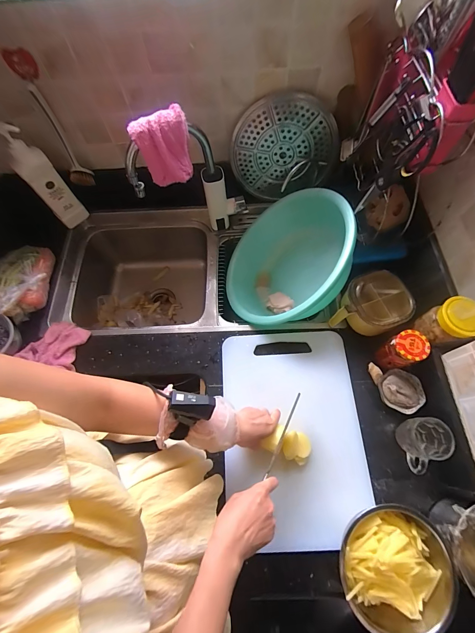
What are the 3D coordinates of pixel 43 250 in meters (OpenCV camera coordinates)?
(-0.537, -0.182, 0.790)

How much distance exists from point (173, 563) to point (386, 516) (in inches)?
14.84

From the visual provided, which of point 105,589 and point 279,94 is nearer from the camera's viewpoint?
point 105,589

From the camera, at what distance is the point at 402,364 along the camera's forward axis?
24.42 inches

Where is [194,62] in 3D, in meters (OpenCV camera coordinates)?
(-0.090, -0.527, 0.593)

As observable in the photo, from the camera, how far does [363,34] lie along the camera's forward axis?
0.53 metres

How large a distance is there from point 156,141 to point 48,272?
481 mm

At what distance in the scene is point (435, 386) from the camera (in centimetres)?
59.9

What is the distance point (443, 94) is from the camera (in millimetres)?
446

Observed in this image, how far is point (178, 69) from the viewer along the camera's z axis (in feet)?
1.97

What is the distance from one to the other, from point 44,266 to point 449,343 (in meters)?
0.98

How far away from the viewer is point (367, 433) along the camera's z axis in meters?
0.63

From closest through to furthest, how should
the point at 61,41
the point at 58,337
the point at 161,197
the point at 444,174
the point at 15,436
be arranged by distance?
1. the point at 15,436
2. the point at 61,41
3. the point at 444,174
4. the point at 58,337
5. the point at 161,197

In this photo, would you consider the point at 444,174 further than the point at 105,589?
Yes

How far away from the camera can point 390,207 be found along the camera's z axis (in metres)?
0.73

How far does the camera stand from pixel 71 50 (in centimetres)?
56.6

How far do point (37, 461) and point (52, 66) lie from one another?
76.6 centimetres

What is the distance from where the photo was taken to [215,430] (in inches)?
18.36

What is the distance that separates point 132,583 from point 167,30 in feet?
2.70

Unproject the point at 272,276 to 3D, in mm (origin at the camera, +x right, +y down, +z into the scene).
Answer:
(107, -124, 884)

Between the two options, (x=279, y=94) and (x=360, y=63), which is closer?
(x=360, y=63)

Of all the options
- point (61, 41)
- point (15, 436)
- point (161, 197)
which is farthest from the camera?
point (161, 197)

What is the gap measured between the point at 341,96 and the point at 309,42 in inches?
5.92
